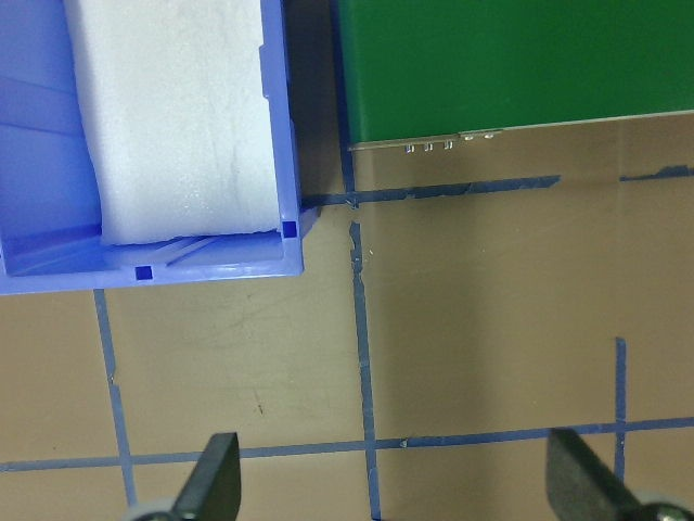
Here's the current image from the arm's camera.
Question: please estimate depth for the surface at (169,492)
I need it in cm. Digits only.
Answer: 50.4

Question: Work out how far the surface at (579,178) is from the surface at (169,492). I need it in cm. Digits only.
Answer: 49.3

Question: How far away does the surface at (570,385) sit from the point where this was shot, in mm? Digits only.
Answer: 478

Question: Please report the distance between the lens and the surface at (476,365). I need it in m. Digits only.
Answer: 0.475

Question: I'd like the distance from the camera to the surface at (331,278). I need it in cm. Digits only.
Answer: 46.3

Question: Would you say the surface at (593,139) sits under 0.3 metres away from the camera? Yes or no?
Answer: no

